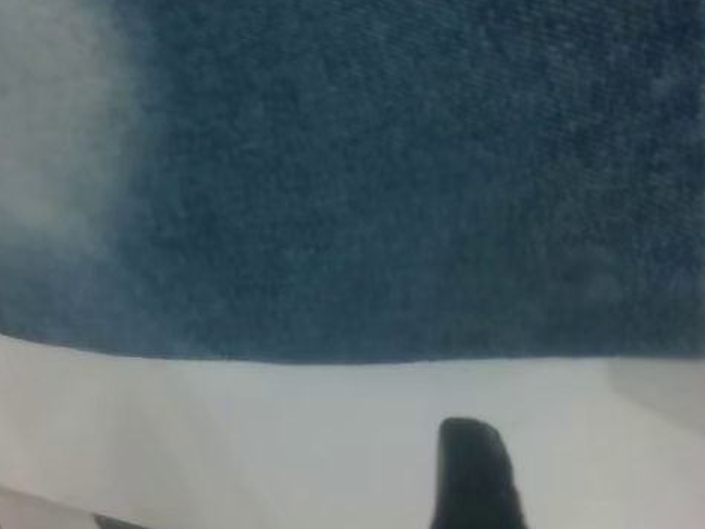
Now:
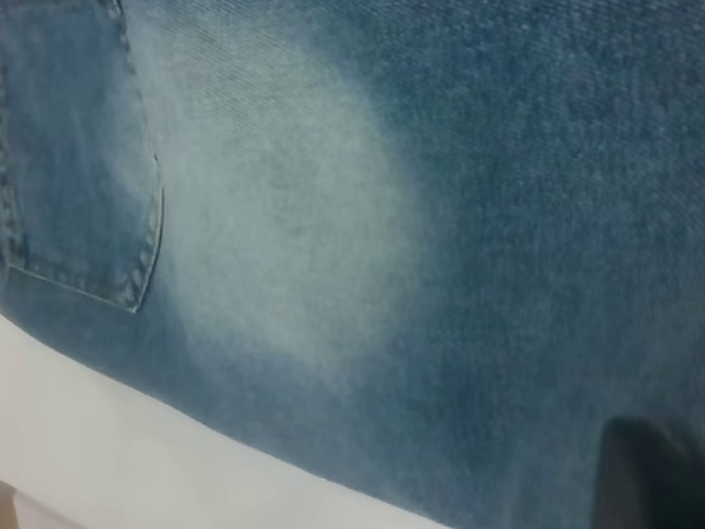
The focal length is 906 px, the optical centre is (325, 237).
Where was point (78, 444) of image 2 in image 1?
out of view
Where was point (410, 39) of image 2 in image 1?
out of view
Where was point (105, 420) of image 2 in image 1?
out of view
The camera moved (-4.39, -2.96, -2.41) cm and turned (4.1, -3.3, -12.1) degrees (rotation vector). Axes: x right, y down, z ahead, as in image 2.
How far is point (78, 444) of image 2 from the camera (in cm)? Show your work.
Same point in image 1: out of view, so can't triangulate
Estimated depth ≈ 42.4 cm
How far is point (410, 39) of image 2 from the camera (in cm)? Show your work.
Same point in image 1: out of view, so can't triangulate
Estimated depth ≈ 21.8 cm
